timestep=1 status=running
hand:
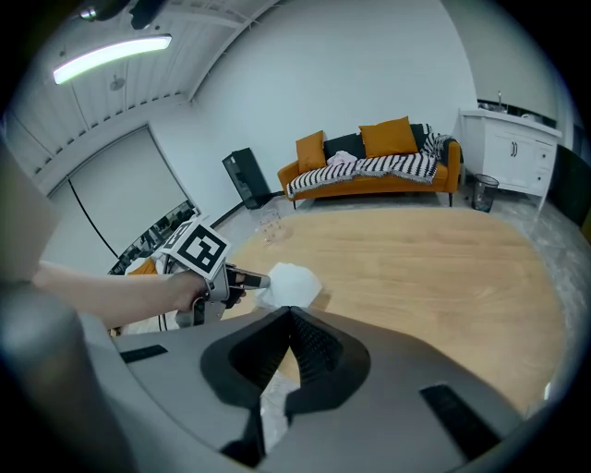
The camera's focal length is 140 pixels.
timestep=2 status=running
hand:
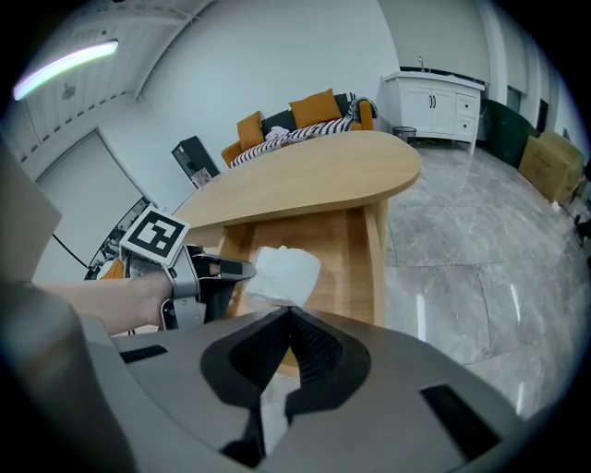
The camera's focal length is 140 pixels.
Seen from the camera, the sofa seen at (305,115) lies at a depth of four feet.
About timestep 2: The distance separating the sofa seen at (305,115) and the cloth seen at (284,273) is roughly six feet.
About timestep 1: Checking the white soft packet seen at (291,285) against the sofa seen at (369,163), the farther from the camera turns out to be the sofa.
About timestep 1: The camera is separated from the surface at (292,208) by six feet.
